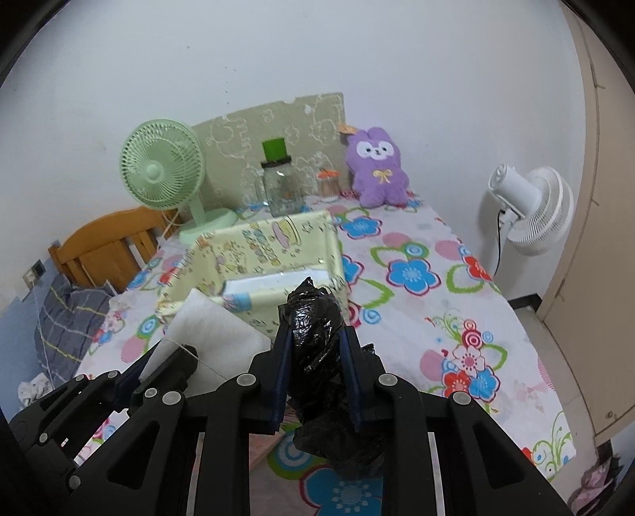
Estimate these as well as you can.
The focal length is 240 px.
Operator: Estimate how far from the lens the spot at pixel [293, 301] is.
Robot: 0.132 meters from the camera.
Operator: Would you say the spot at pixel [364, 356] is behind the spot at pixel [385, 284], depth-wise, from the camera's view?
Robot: no
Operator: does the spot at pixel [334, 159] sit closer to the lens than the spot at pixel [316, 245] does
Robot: no
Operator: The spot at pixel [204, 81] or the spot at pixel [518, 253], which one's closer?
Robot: the spot at pixel [204, 81]
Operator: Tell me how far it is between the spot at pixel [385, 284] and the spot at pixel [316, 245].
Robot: It's about 0.110 meters.
